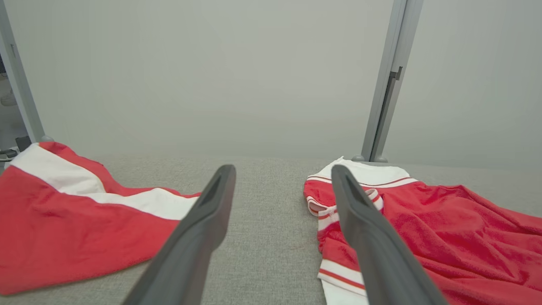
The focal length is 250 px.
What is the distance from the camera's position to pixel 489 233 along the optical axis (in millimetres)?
242

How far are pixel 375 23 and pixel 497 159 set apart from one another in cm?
56.7

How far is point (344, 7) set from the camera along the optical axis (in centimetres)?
57.1

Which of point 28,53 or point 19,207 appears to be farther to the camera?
point 28,53

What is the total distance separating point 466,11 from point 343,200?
2.384 feet

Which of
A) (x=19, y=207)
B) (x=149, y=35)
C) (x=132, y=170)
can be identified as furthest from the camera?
(x=149, y=35)

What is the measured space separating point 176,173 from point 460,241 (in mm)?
374

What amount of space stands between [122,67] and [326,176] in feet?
2.054

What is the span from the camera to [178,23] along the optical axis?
62.1cm

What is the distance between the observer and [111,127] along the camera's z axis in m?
0.761

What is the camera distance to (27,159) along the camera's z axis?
0.891 feet

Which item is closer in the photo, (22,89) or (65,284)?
(65,284)

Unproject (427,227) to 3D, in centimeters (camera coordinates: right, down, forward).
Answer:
(14.2, 6.9, 21.4)

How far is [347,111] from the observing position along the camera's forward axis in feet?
2.221

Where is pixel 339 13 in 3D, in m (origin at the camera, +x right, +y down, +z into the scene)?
(0.162, -0.330, 0.577)

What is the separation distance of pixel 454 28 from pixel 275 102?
47.8 cm

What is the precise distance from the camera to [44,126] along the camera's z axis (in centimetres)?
78.2

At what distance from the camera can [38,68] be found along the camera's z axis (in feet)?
2.295

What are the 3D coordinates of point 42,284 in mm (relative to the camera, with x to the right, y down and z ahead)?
(-188, 109, 207)

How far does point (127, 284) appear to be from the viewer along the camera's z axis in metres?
0.217

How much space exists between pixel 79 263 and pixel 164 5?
1.953ft

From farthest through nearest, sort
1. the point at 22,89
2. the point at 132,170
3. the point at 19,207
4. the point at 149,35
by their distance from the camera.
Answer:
the point at 22,89 > the point at 149,35 > the point at 132,170 > the point at 19,207

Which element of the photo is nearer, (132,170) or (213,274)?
(213,274)
